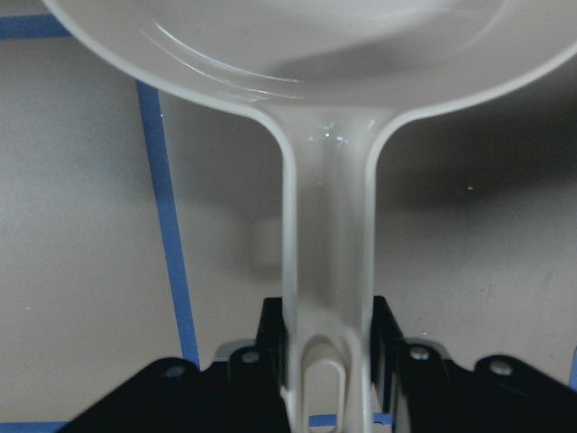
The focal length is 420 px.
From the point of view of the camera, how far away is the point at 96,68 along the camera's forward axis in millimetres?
199

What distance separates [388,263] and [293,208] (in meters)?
0.094

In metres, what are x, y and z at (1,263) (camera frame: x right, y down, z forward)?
(-0.159, 0.026, 0.227)

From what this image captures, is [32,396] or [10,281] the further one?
[32,396]

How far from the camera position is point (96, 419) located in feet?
0.274

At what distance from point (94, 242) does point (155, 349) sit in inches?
2.80

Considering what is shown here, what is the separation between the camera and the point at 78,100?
203mm

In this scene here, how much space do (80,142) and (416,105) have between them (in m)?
0.161

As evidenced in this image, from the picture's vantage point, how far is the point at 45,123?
0.206 metres

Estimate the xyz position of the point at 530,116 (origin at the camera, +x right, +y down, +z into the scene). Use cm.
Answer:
(11.8, -4.9, 20.6)

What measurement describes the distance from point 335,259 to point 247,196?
0.077m

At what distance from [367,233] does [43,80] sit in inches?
6.72

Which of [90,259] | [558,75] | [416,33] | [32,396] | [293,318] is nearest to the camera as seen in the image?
[293,318]

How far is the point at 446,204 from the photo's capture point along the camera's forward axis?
0.218m

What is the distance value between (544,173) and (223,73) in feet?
0.550

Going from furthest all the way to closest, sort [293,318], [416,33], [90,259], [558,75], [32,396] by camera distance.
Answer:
[32,396] > [90,259] > [558,75] > [416,33] > [293,318]

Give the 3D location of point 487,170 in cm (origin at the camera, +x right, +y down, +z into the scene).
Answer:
(10.0, -2.3, 21.3)

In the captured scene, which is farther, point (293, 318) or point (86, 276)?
point (86, 276)

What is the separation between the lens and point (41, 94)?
7.97 inches

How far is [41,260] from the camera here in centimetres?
22.6

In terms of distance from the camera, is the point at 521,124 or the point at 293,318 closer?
the point at 293,318

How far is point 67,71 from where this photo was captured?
0.200 m

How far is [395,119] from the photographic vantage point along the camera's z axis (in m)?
0.151
